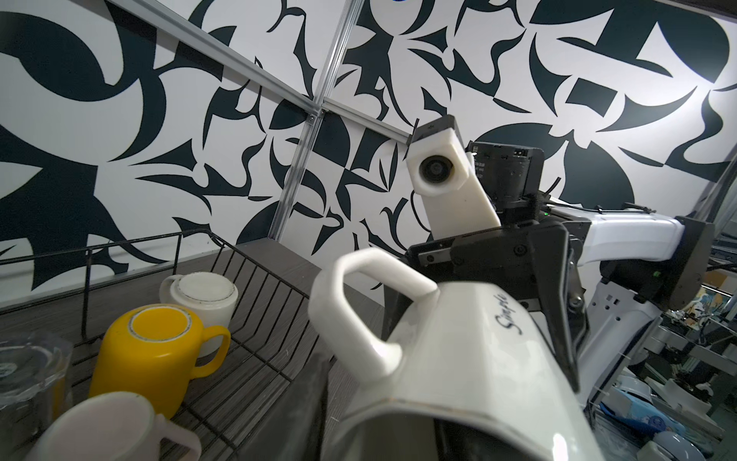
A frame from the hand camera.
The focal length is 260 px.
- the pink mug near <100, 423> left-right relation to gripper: Left.
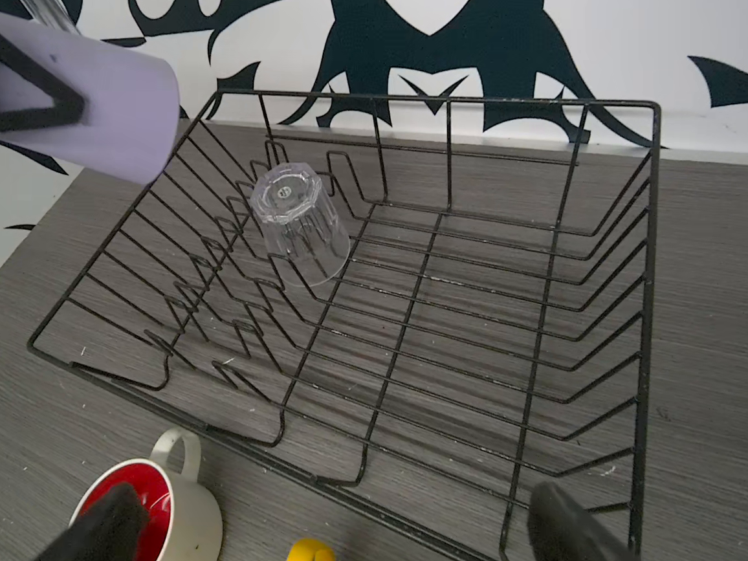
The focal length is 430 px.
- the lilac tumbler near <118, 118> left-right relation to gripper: Left.
